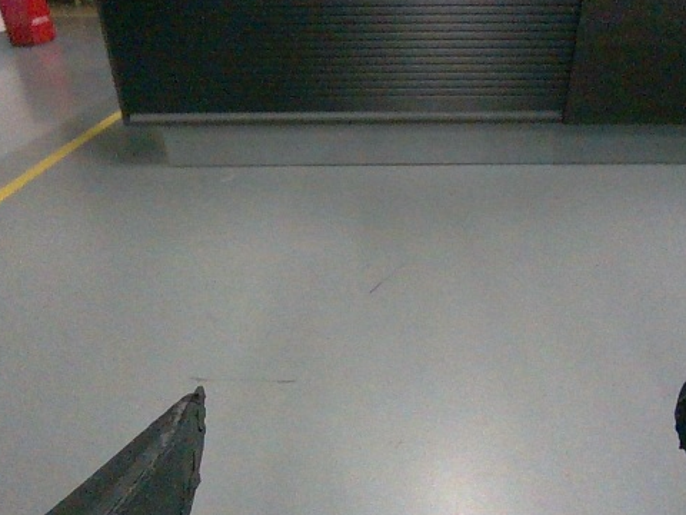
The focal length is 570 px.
### Find the real distance, not the image one, between the spot at <388, 269> and the spot at <392, 57>. Reply in plain English.
The real-world distance between the spot at <388, 269> and the spot at <392, 57> is approximately 0.66 metres.

### What's the depth of the spot at <350, 10> in this frame? Reply in plain English.
The spot at <350, 10> lies at roughly 1.55 metres from the camera.

### From the spot at <186, 472>, how far is the spot at <583, 70>? Reply in plain English.
Going straight from the spot at <186, 472> to the spot at <583, 70> covers 1.70 metres.

### Report the depth value at the spot at <388, 269>. Reply in plain English.
The camera is separated from the spot at <388, 269> by 1.27 metres.

### Depth to the spot at <126, 508>, please. Reply in plain English.
The spot at <126, 508> appears at a camera distance of 0.07 metres.

